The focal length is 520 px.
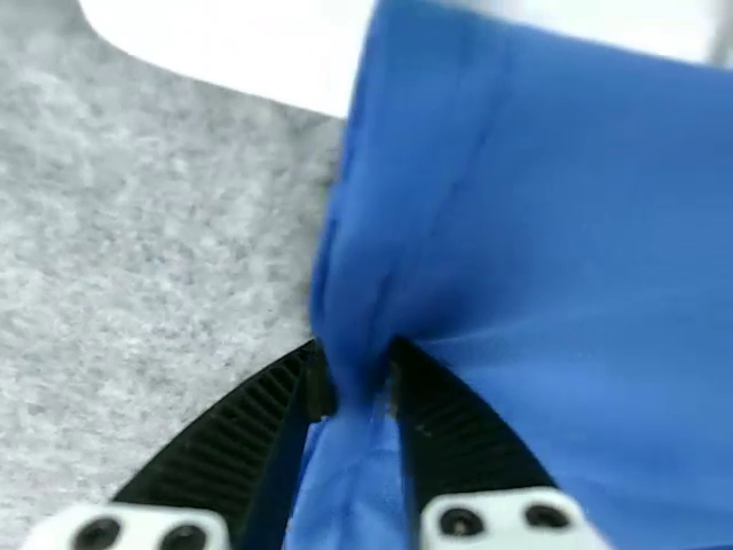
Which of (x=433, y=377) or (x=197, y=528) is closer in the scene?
(x=197, y=528)

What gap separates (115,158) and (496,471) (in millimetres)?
80

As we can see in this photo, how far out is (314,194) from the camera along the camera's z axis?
3.54 inches

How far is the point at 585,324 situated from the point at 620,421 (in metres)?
0.03

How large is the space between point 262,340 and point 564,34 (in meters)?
0.08

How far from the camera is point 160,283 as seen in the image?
0.338 feet

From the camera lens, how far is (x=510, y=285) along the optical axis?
0.10 m

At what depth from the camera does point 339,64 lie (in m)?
0.07

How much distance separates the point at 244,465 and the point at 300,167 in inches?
2.01

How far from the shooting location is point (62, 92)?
7.8 cm

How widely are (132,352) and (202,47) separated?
7.1cm

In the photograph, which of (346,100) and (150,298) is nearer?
(346,100)

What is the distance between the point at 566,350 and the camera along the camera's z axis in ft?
0.37

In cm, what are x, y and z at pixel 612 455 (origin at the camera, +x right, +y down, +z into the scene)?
(6.6, 4.7, 13.2)

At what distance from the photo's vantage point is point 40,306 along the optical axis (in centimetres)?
10.7

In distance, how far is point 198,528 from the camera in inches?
2.86

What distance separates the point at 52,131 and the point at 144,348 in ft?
0.17

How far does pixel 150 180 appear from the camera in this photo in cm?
8.8

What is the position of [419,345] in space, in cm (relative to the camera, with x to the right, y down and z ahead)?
(1.5, 1.7, 11.5)

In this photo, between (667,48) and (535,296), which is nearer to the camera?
(667,48)

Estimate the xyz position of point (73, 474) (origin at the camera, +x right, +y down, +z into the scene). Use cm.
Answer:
(-8.0, 5.9, 15.0)
